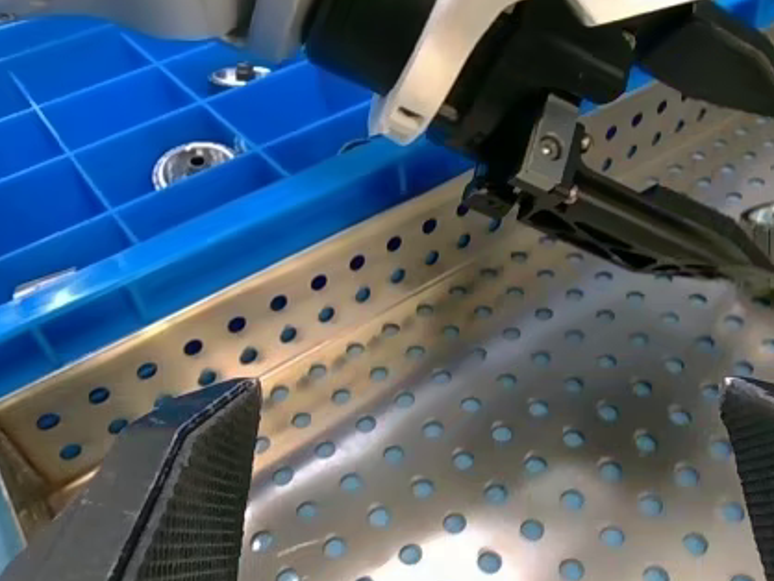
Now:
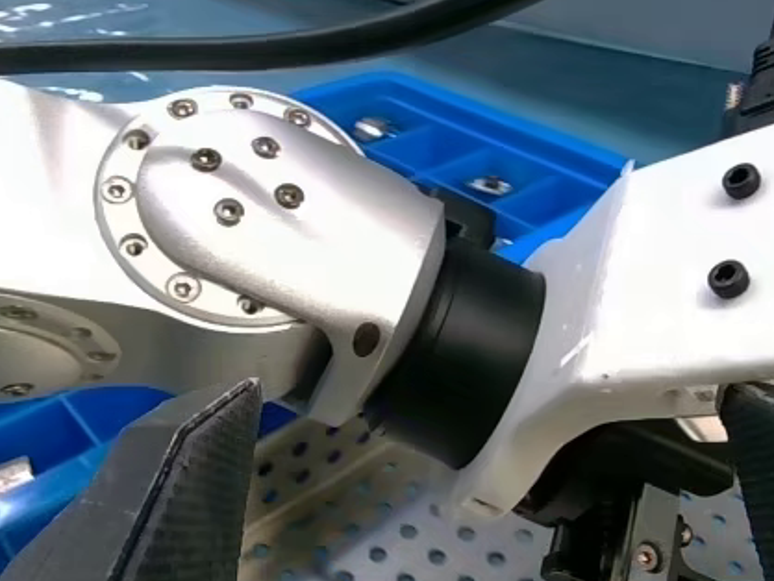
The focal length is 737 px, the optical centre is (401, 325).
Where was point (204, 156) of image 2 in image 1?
out of view
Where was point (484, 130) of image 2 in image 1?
out of view
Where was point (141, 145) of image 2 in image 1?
out of view
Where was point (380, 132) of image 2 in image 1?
out of view
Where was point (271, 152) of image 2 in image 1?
out of view
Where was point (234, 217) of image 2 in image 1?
out of view
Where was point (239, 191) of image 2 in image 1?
out of view
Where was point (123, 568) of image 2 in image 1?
on the gripper
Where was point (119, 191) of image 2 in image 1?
out of view
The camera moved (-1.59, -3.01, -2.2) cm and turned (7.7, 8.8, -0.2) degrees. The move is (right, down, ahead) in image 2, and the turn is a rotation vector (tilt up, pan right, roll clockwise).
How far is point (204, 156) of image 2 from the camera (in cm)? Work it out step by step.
In image 1: out of view, so can't triangulate
Depth ≈ 13.4 cm
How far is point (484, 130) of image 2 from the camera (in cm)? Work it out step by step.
In image 1: out of view, so can't triangulate
Depth ≈ 45.0 cm
